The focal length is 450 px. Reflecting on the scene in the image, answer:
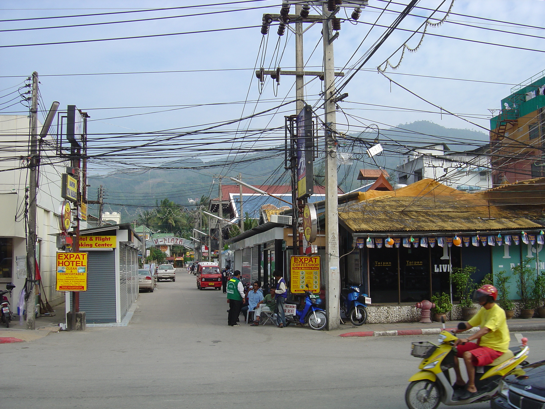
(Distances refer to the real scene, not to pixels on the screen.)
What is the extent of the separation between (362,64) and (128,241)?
1020 cm

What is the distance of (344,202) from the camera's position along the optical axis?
20.8 metres

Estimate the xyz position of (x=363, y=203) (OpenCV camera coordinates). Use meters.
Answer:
(3.58, -0.05, 17.80)

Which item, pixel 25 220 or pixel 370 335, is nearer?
pixel 370 335

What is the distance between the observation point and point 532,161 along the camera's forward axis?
31.9m

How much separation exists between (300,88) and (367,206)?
5148mm

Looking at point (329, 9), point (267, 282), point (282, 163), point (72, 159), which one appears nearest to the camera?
point (329, 9)

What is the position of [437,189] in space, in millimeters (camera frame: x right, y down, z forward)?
(7258, -680, 20000)

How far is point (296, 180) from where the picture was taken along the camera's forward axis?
17188mm

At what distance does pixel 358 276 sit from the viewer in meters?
15.9

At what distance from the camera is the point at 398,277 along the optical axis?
51.5 ft

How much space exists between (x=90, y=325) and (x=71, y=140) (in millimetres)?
6102

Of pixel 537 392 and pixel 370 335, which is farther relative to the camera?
pixel 370 335

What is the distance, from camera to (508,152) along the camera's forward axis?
17.4 metres

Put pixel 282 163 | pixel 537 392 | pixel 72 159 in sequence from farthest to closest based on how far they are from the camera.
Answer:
1. pixel 282 163
2. pixel 72 159
3. pixel 537 392

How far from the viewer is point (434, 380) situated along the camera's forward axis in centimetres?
575

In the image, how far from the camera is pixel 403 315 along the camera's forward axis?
15320 mm

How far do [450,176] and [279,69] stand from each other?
7219 millimetres

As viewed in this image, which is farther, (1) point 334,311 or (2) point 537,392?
(1) point 334,311

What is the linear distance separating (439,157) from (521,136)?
14210 mm

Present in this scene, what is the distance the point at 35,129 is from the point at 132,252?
931cm

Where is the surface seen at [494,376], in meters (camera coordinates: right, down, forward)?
(2.84, 2.20, 5.82)

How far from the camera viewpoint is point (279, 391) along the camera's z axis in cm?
714
